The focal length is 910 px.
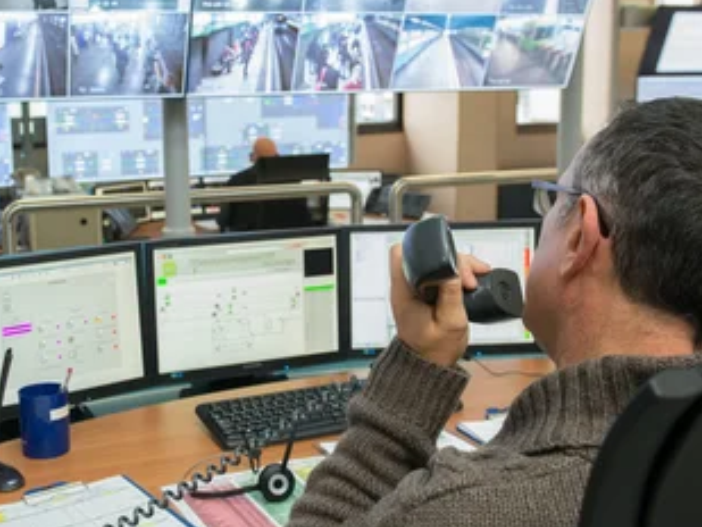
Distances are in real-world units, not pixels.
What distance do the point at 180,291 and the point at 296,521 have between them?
0.87 m

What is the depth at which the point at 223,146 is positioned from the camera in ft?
16.9

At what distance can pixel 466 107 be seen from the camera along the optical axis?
280 inches

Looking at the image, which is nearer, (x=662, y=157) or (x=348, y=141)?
(x=662, y=157)

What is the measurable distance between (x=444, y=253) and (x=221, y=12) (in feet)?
4.84

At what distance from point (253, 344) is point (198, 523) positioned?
24.0 inches

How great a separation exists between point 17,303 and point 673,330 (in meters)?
1.16

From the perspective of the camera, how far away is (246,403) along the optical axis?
5.96ft

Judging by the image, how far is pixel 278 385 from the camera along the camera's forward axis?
2017 mm

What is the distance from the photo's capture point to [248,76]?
2.45 meters

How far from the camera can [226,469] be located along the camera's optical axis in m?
1.58

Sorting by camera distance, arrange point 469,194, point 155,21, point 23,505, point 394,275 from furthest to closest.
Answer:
1. point 469,194
2. point 155,21
3. point 23,505
4. point 394,275

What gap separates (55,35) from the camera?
2.17 metres

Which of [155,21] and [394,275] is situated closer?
[394,275]

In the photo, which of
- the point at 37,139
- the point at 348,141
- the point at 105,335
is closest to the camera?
the point at 105,335

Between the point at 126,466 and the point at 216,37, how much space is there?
1251mm

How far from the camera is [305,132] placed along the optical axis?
537cm

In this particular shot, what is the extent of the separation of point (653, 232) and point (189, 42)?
5.43 feet

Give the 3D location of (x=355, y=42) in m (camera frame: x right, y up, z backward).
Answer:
(0.01, 0.63, -2.59)

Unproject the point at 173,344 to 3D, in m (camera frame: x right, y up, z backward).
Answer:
(-0.37, -0.17, -1.87)

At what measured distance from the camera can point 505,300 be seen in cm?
123

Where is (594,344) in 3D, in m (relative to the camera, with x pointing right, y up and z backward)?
(0.25, -0.08, -1.00)
